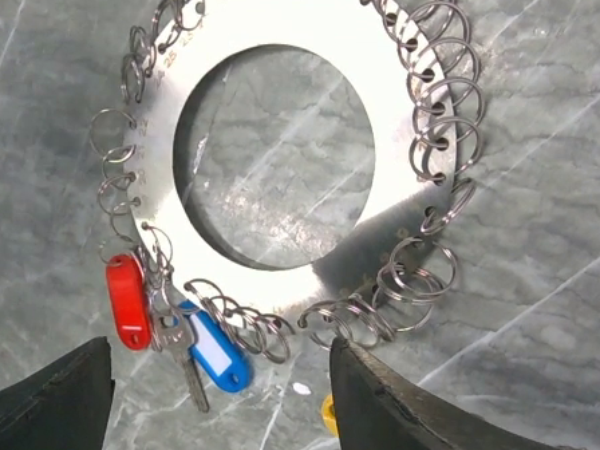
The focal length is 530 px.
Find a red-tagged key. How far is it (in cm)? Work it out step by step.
Location: (125, 280)
Endpoints: (119, 255), (138, 349)
Size in the image = sqrt((138 - 119)^2 + (349 - 255)^2) = 96 px
Actual size: about 4.8 cm
Depth = focal length * actual size / size in the image = 530 * 4.8 / 96 = 26.5 cm
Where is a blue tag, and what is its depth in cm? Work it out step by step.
Location: (220, 358)
Endpoints: (188, 318), (244, 388)
Size in the image = sqrt((244 - 188)^2 + (388 - 318)^2) = 90 px
Actual size: about 4.1 cm
Depth = focal length * actual size / size in the image = 530 * 4.1 / 90 = 24.1 cm
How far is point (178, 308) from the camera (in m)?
0.250
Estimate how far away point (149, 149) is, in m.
0.240
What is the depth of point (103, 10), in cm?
23.8
